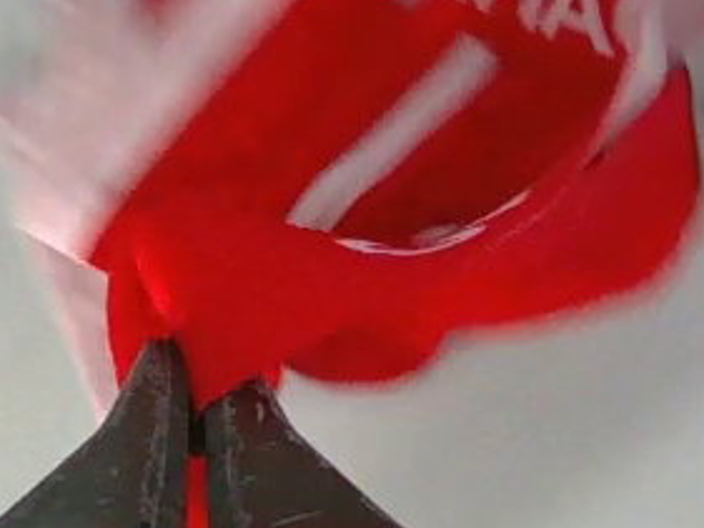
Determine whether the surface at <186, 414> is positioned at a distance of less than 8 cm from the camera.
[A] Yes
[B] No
[B]
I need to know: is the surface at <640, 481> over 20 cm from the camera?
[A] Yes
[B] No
[A]
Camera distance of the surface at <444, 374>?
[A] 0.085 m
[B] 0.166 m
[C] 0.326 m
[C]
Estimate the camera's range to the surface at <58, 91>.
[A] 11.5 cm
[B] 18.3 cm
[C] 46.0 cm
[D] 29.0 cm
[D]
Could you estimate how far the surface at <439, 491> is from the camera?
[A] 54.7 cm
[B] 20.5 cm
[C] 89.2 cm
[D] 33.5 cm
[D]
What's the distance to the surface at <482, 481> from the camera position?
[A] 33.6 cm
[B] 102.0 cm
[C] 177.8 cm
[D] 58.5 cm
[A]
